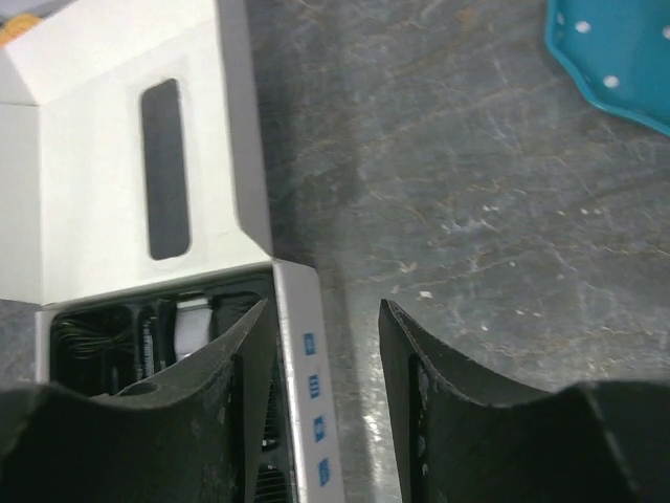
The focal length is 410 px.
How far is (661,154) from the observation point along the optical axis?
0.822 ft

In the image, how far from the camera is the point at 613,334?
250 mm

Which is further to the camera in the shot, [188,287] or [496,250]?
[188,287]

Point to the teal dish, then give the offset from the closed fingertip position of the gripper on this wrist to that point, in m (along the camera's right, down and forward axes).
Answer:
[618, 52], offset (0.182, -0.146, 0.106)

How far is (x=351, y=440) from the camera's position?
1.019 ft

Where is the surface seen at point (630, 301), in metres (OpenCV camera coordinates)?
(0.183, 0.030, 0.249)

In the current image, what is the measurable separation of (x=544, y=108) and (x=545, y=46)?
4.5cm

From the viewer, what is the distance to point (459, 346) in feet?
0.940

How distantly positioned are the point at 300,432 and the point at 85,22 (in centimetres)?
38.7

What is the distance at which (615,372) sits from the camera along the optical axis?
9.77 inches

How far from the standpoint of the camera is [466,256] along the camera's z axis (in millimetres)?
292

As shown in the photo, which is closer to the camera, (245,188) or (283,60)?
(245,188)

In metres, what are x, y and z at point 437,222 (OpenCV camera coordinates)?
(0.077, -0.022, 0.303)

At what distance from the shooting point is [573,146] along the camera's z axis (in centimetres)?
27.1

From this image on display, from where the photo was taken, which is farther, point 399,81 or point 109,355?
point 109,355

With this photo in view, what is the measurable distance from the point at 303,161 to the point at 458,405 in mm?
315

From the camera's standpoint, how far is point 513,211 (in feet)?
0.925

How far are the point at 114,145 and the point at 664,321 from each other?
433mm
